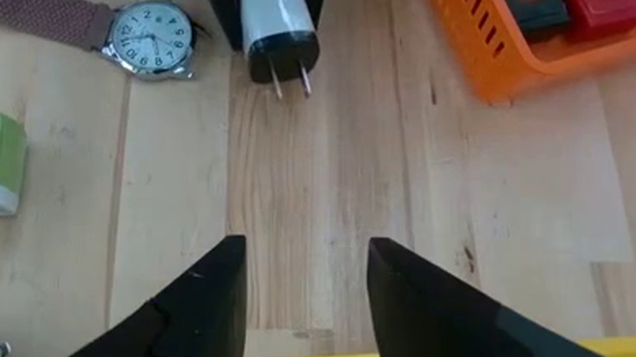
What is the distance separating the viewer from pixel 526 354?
2.55 inches

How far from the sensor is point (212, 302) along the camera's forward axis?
0.07 meters

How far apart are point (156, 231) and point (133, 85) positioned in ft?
0.22

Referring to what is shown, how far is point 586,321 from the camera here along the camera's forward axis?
233mm

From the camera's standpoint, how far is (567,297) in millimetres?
235

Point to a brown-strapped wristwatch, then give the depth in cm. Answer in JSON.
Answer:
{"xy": [151, 38], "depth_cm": 23.1}

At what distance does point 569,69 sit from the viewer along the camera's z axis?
199 mm

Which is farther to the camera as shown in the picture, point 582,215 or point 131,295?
point 582,215

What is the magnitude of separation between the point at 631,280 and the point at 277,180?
15.7 centimetres

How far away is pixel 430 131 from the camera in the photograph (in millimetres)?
247

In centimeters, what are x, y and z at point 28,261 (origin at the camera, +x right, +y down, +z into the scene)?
(-11.5, 3.3, 20.0)

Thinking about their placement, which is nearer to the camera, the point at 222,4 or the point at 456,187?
the point at 222,4

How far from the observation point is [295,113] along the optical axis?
239 millimetres

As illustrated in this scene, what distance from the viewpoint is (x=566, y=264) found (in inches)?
9.43

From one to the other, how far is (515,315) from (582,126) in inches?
8.37

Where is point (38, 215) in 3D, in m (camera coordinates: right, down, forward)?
(-0.114, 0.015, 0.206)

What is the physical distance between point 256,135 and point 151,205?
0.05 m

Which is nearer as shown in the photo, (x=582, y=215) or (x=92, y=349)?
(x=92, y=349)
